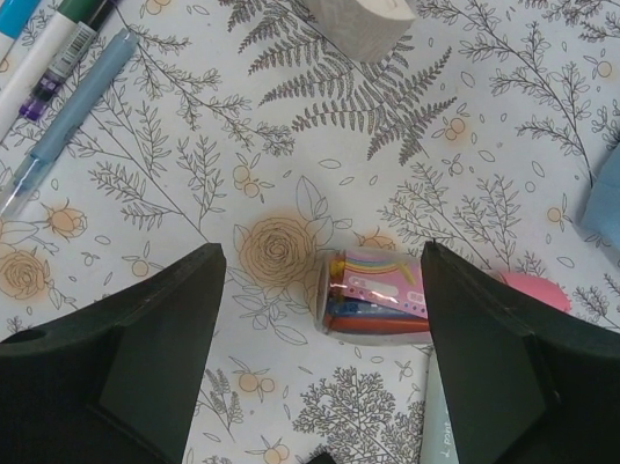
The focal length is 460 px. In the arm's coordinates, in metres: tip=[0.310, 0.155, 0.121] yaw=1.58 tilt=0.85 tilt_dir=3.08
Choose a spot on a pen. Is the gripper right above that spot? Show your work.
Pen: at (36, 166)
Spot straight below the gripper: (310, 224)
Error right in the image ≈ -0.144 m
Error up in the image ≈ 0.033 m
Image right, in the arm's axes = (cos(yaw), sin(yaw)) = (cos(1.58), sin(1.58)) = (-0.009, 1.000)
Image up, in the arm's axes = (-sin(yaw), cos(yaw)) = (-1.000, -0.009)
Move = error right × image right + error up × image up = -0.144 × (-0.009, 1.000) + 0.033 × (-1.000, -0.009) = (-0.032, -0.144) m
New position = tip + move = (0.310, 0.155) + (-0.032, -0.144) = (0.278, 0.011) m
Distance to move = √((-0.032)² + (-0.144)²) = 0.148 m
Lined up (within 0.02 m)? 0.148 ≥ 0.02, so no
